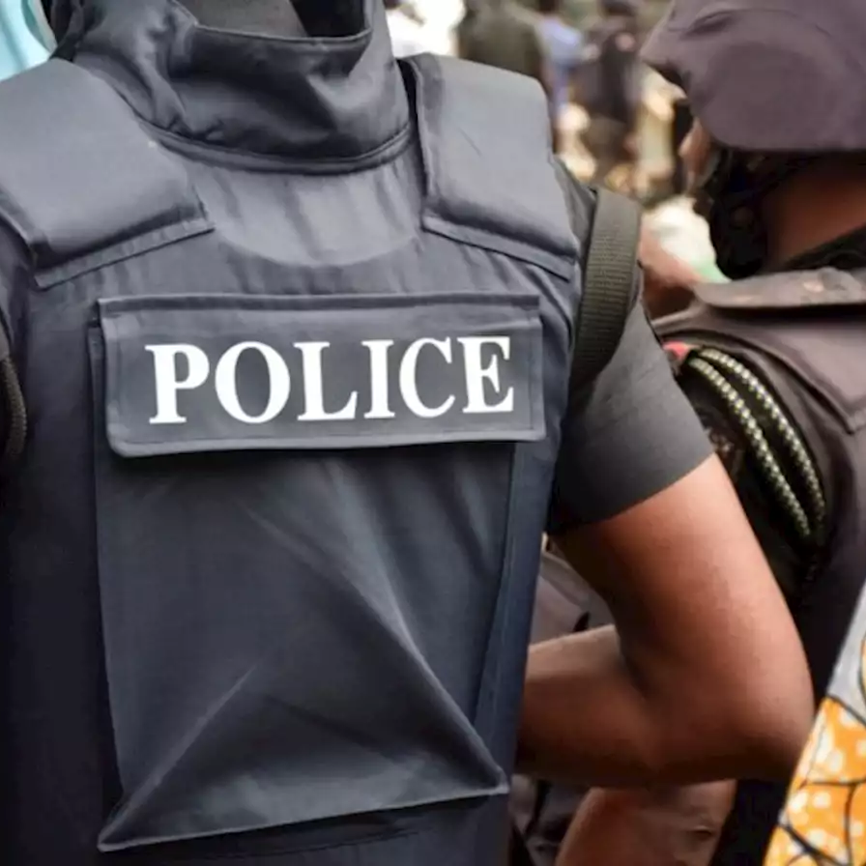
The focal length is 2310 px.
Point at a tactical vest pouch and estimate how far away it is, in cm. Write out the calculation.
Position in the image: (303, 551)
Edges: (239, 833), (353, 299)
Apparent size = √((353 - 239)² + (833 - 299)²) = 546 px
Physical size ≈ 31.3 cm
Depth = focal length · physical size / apparent size = 2310 · 31.3 / 546 = 132.4 cm
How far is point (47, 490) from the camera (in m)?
1.28
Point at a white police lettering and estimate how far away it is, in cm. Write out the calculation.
Position in the image: (311, 380)
Edges: (156, 383), (505, 378)
Apparent size = √((505 - 156)² + (383 - 378)²) = 349 px
Physical size ≈ 19.8 cm
Depth = focal length · physical size / apparent size = 2310 · 19.8 / 349 = 131.1 cm
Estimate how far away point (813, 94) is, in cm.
171.9
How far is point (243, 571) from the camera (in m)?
1.31
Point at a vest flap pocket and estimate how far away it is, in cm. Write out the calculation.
Position in the image: (322, 370)
Edges: (106, 374), (540, 366)
Apparent size = √((540 - 106)² + (374 - 366)²) = 434 px
Physical size ≈ 24.6 cm
Depth = focal length · physical size / apparent size = 2310 · 24.6 / 434 = 130.9 cm
